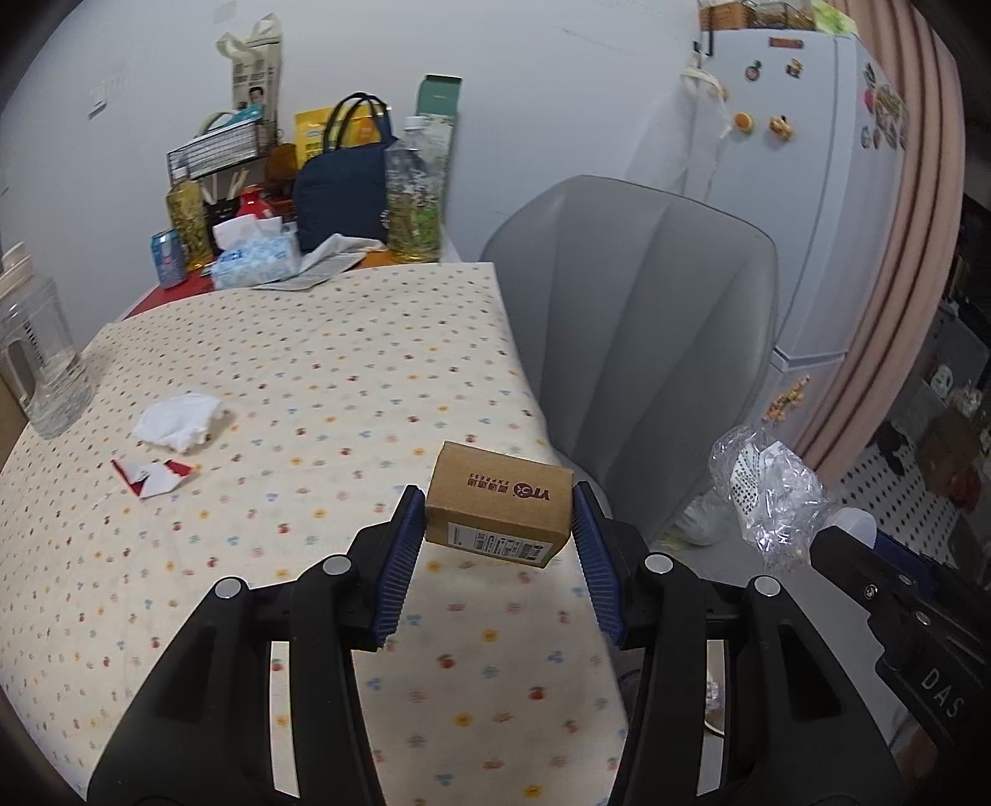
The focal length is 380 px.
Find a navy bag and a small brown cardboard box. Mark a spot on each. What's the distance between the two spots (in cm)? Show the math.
Navy bag: pixel (344, 186), depth ≈ 52.6 cm
Small brown cardboard box: pixel (499, 512), depth ≈ 11.0 cm
Difference in the image plane ≈ 45.5 cm
Depth difference = 52.6 − 11.0 = 41.6 cm
Distance = √(difference in the image plane² + depth difference²) = √(45.5² + 41.6²) = 61.7 cm
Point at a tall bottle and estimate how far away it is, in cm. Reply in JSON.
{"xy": [415, 199], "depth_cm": 49.4}
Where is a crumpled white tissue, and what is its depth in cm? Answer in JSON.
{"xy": [180, 422], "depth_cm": 22.8}
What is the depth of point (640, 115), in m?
0.802
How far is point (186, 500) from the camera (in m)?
0.199
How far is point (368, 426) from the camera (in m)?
0.275
